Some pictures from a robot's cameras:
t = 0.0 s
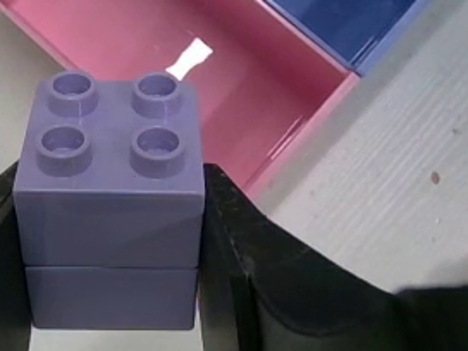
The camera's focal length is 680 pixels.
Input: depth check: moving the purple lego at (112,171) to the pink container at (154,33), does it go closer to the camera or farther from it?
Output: farther
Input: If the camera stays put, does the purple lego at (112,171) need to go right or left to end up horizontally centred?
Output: right
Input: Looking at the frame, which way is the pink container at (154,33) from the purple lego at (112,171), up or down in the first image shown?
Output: up
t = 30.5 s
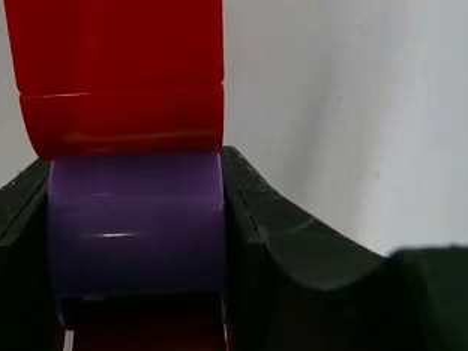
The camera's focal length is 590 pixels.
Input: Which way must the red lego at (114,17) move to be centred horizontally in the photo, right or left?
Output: right
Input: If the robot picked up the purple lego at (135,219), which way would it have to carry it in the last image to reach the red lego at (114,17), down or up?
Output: up
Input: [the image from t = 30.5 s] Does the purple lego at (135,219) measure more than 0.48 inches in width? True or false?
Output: true
